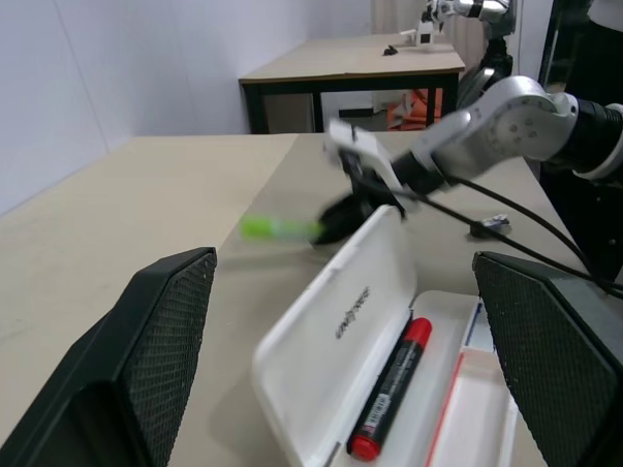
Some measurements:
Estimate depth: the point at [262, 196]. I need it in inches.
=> 23.2 inches
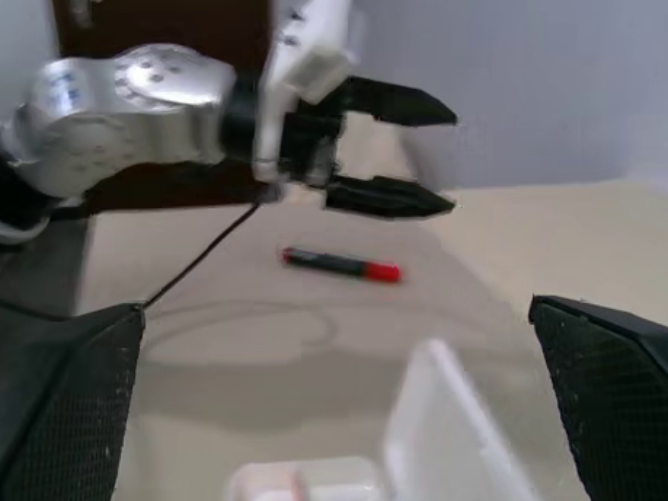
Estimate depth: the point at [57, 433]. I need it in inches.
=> 2.5 inches
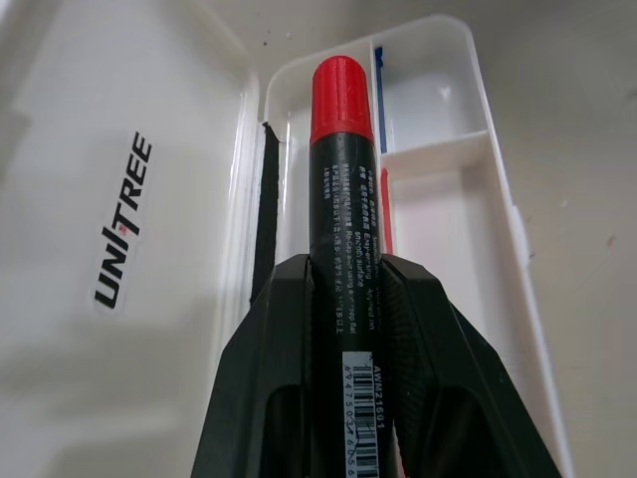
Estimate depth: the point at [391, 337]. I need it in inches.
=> 3.1 inches
